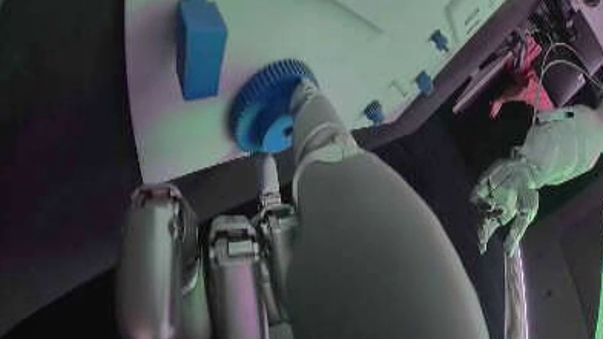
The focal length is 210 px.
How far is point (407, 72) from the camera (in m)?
0.224
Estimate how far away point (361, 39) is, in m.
0.126
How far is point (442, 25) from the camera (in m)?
0.170
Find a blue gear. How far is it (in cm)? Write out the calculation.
Position in the image: (261, 120)
Edges: (250, 151), (289, 61)
Span in the image = √((289 − 250)² + (151 − 61)²) = 98 px
Real span ≈ 5.3 cm
Depth = focal length × real span / span in the image = 210 × 5.3 / 98 = 11.4 cm
